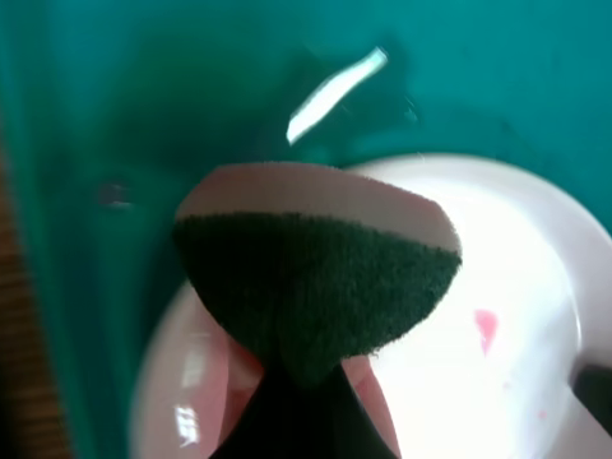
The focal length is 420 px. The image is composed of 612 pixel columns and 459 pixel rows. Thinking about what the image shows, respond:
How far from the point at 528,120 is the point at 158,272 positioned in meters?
0.144

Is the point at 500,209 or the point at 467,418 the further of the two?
the point at 467,418

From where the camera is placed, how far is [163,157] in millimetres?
138

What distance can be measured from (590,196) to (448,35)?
0.085 metres

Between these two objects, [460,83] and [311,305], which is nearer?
[311,305]

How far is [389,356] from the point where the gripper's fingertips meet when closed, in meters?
0.077

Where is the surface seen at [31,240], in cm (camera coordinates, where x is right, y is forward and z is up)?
(-9.3, 13.9, -0.4)

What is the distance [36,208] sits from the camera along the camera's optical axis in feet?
0.448

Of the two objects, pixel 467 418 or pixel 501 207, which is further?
pixel 467 418

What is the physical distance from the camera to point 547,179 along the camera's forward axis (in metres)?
0.157

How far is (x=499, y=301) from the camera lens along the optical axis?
0.166 metres

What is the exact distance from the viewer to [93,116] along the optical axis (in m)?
0.132

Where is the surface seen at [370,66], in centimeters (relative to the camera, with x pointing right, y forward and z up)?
(2.2, 14.0, 5.5)

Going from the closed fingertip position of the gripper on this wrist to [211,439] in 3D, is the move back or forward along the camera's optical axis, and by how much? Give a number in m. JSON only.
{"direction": "forward", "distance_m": 0.060}

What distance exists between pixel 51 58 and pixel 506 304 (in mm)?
184

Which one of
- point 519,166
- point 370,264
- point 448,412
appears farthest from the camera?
point 448,412

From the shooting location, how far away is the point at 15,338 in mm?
147

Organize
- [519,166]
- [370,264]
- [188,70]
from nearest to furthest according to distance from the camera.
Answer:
[370,264] → [188,70] → [519,166]

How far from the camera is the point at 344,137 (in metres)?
0.144

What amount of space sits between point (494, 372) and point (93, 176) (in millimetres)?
173

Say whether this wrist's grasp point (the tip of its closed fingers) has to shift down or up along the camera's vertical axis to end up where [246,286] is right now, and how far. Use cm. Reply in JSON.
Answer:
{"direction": "up", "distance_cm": 2.3}

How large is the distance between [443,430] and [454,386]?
0.021 meters

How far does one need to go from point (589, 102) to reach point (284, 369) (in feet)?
0.492

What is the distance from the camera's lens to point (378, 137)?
0.145m

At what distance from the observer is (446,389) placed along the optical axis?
17.2 cm

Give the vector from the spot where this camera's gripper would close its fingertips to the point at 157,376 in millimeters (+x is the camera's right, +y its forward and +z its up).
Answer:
(-53, 56, -20)

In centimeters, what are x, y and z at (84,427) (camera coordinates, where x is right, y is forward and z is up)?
(-8.4, 15.4, -7.5)
